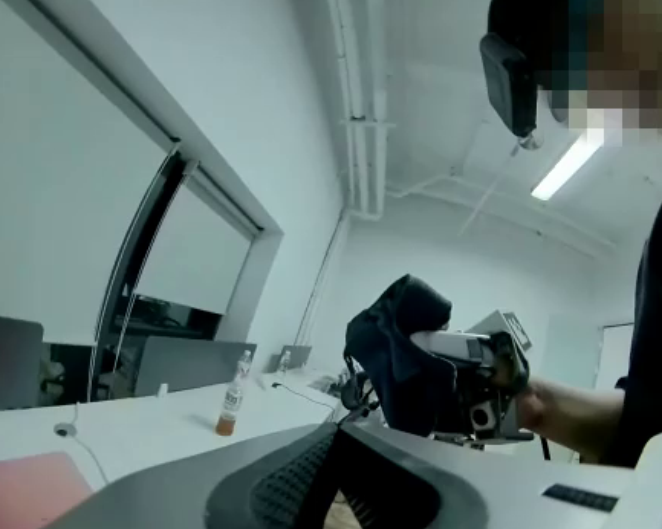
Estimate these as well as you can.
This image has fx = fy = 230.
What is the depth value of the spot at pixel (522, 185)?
7.2 feet from the camera.
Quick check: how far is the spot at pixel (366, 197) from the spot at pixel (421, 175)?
About 2.5 feet apart.
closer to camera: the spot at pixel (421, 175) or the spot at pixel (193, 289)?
Looks like the spot at pixel (193, 289).
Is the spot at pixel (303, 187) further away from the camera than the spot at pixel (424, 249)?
no
